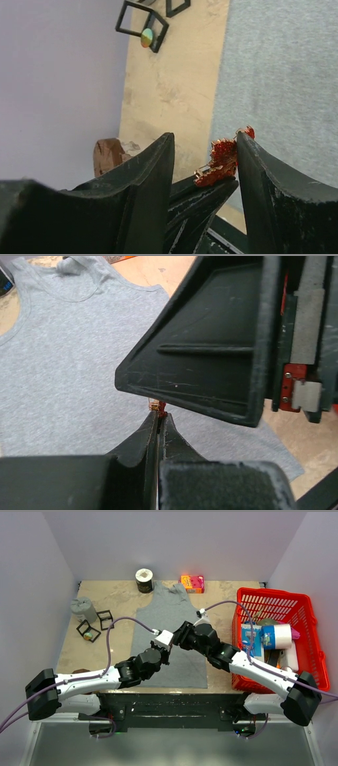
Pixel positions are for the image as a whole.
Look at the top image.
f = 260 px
so is the brooch at (221, 158) left of the tool tip or what
True or false? False.
